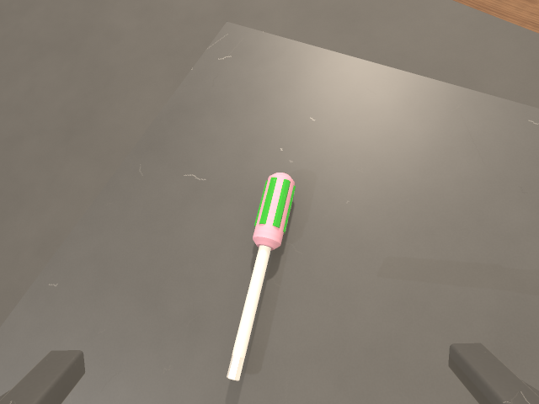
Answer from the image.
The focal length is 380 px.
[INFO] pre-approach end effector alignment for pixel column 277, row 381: Right 1cm, down 5cm.
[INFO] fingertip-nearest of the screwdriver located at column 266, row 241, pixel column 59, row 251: The screwdriver located at column 266, row 241.
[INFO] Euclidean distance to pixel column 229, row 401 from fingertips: 9cm.
